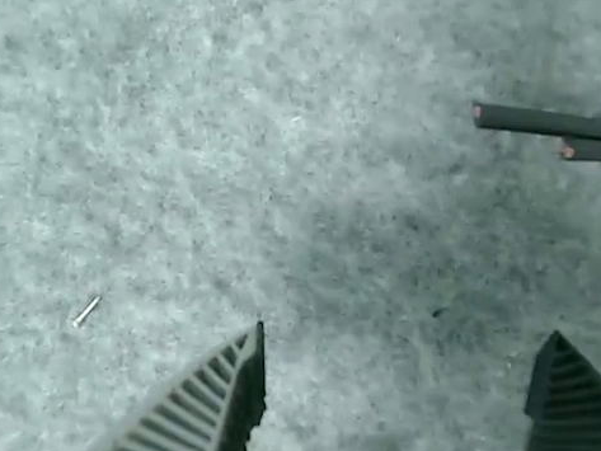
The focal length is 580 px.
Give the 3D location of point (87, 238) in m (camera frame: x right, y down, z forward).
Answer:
(-0.046, 0.003, 0.127)

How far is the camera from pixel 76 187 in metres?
0.13

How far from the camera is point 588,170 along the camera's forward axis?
0.12m

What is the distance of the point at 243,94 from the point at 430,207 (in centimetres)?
4.6

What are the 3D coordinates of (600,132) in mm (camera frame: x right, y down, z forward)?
(60, -19, 116)

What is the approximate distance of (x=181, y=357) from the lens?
0.13 metres

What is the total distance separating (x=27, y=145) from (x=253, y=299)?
58 millimetres

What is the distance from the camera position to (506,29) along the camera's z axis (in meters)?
0.12

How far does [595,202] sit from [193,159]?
0.277 ft

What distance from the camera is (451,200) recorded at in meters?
0.12

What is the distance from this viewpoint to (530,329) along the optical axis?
0.407ft

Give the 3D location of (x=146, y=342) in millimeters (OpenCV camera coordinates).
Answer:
(-34, 26, 127)

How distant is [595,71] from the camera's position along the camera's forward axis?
11.5 centimetres

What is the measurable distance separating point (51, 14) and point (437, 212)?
0.299ft

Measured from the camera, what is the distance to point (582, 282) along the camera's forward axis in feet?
0.40

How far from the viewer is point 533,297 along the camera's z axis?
123mm

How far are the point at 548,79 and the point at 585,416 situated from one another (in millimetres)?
64

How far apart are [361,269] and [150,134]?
0.05m
